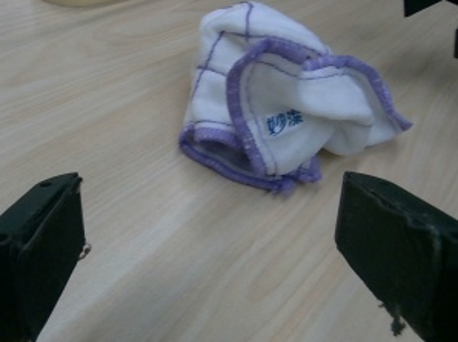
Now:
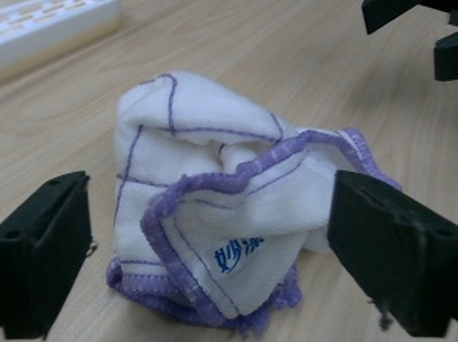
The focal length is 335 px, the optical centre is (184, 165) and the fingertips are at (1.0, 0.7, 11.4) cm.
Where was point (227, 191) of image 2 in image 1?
[290, 59]
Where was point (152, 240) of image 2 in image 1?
[230, 93]
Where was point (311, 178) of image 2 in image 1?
[344, 85]
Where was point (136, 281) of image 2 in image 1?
[207, 131]
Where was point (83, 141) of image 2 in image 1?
[160, 56]
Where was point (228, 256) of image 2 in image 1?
[276, 124]
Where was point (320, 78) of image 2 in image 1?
[358, 49]
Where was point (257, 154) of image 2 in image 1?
[307, 62]
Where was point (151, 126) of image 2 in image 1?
[231, 32]
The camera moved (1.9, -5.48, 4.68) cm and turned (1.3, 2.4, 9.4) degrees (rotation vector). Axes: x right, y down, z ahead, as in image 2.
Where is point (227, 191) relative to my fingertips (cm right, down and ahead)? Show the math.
Match in image 1: (290, 59)
Lens distortion: small
Without the rotation = (290, 59) rotated by (-1.3, -2.4, -9.4) degrees = (256, 54)
Disparity in y = 54 − 191 = -137 px
Pixels from centre = 54 − 165 = -111 px
Depth = (focal length × move down − pixels from centre × move ahead) / disparity = (335 × (-5.48) − (-111) × 4.68) / (-137) = (-1835.8 − (-519.48)) / (-137) = -1316.32 / (-137) = 9.6 cm
Right of the camera = (x − centre x) × depth / focal length = (227 − 184) × 9.6 / 335 = 1.2 cm
Down from the camera = (y − centre y) × depth / focal length = (191 − 165) × 9.6 / 335 = 0.7 cm
Offset = (right, down, depth) − fingertips = (1.2, 0.7, 9.6) − (1.0, 0.7, 11.4) = (0.2, 0.0, -1.8) cm
Between the fingers? yes
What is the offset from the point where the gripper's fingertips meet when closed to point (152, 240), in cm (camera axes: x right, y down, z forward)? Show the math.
Match in image 1: (230, 93)
Lens distortion: small
Without the rotation = (230, 93) rotated by (-1.3, -2.4, -9.4) degrees = (204, 96)
Disparity in y = 96 − 240 = -144 px
Pixels from centre = 96 − 165 = -69 px
Depth = (focal length × move down − pixels from centre × move ahead) / disparity = (335 × (-5.48) − (-69) × 4.68) / (-144) = (-1835.8 − (-322.92)) / (-144) = -1512.88 / (-144) = 10.5 cm
Right of the camera = (x − centre x) × depth / focal length = (152 − 184) × 10.5 / 335 = -1.0 cm
Down from the camera = (y − centre y) × depth / focal length = (240 − 165) × 10.5 / 335 = 2.4 cm
Offset = (right, down, depth) − fingertips = (-1.0, 2.4, 10.5) − (1.0, 0.7, 11.4) = (-2.0, 1.7, -0.9) cm
Between the fingers? maybe
